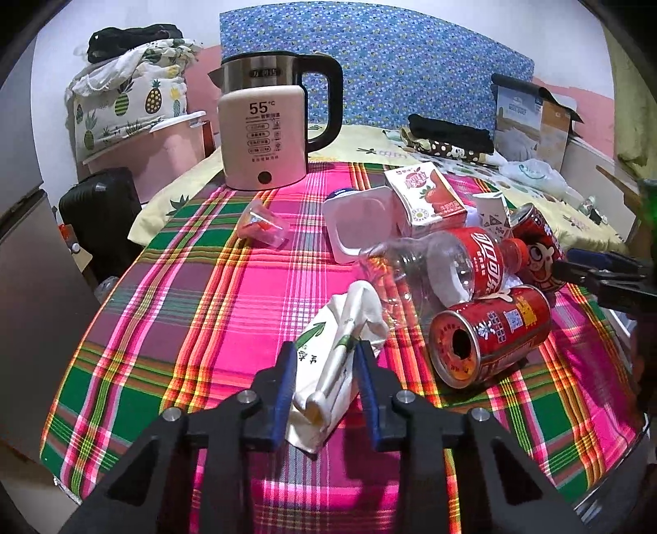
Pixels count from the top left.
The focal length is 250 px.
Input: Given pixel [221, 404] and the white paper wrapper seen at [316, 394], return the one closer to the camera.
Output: pixel [221, 404]
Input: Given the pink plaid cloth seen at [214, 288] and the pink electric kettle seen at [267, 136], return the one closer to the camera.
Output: pink plaid cloth
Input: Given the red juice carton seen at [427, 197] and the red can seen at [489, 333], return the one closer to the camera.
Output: red can
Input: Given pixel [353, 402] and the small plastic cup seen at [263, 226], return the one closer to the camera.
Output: pixel [353, 402]
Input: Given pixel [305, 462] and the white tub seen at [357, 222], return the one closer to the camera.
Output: pixel [305, 462]
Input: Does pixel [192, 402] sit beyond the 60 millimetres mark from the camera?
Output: Yep
